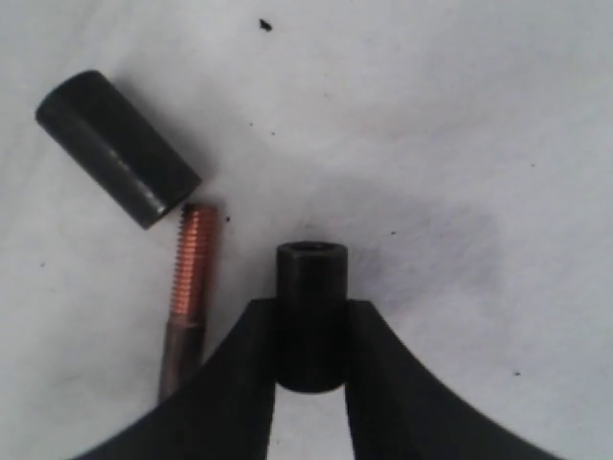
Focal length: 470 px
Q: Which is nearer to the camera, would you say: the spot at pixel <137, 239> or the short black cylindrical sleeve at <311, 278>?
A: The short black cylindrical sleeve at <311, 278>
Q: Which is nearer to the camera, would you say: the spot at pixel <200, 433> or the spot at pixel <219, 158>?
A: The spot at pixel <200, 433>
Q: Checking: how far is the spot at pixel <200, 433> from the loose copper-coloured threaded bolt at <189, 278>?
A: 6.3 cm
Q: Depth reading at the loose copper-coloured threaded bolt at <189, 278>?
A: 12.4 cm
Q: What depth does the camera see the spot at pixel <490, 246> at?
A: 13.0 cm
